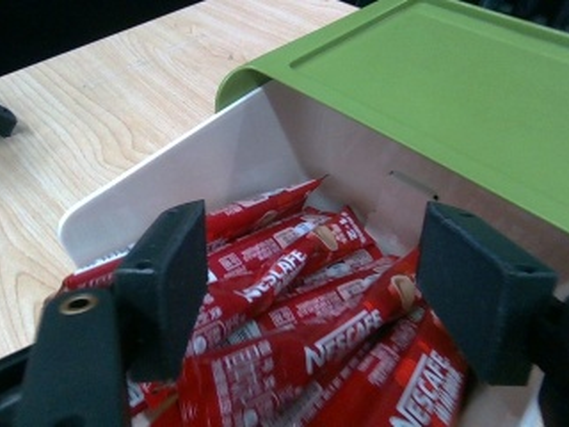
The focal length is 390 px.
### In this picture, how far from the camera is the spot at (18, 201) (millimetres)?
Around 278 millimetres

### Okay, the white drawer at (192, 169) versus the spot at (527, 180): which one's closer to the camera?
The spot at (527, 180)

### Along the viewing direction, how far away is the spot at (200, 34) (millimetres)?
Around 454 millimetres

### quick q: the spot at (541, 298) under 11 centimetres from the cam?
Yep

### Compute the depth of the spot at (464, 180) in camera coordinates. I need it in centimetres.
Around 11.9 centimetres

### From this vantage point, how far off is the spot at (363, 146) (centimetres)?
Around 18.9 centimetres

